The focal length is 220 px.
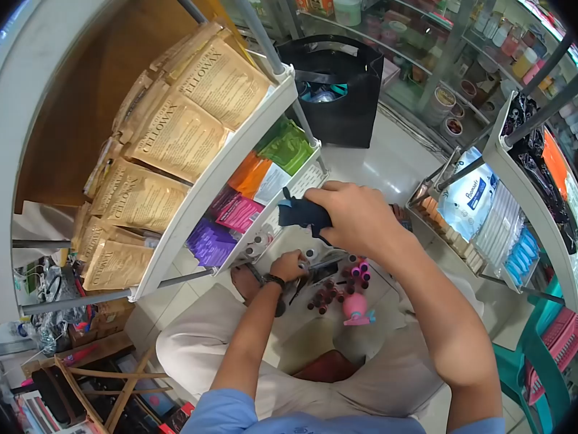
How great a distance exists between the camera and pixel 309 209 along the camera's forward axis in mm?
260

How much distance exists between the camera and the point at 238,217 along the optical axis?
0.504 metres

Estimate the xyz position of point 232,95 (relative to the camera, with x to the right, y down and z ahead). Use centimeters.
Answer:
(-6.3, -13.7, 21.8)

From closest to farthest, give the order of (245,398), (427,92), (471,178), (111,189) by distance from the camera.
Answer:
(111,189) → (245,398) → (471,178) → (427,92)

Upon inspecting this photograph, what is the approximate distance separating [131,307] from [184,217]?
117.5 cm

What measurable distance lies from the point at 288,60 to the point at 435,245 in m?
0.746

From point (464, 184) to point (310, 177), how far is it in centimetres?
51.0

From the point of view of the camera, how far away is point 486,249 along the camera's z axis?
325 millimetres

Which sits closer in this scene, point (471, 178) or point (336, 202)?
point (336, 202)

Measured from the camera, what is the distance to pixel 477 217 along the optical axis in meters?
0.332

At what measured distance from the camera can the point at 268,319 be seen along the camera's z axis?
0.425 meters

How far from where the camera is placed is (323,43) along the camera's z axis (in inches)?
29.71

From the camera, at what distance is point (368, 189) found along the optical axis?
260 mm

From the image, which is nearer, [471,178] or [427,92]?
[471,178]

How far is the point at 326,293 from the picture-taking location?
0.707 metres

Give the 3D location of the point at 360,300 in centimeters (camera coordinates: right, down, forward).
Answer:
(23.6, 27.1, 66.4)

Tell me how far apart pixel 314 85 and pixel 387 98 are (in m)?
0.361

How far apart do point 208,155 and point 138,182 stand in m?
0.091

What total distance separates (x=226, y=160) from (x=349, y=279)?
560 mm

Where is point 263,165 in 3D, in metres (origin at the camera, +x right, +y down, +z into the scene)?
(-0.051, -0.100, 0.426)

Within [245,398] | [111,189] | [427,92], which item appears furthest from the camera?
[427,92]

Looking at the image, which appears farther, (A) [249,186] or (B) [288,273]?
(B) [288,273]

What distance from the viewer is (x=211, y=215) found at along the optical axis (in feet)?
1.609
